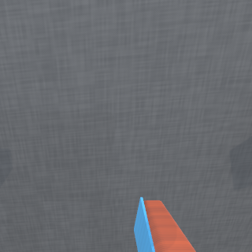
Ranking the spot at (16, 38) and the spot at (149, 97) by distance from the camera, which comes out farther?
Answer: spot at (149, 97)
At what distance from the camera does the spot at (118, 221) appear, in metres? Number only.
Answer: 0.229
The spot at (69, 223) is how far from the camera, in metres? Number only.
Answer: 0.224
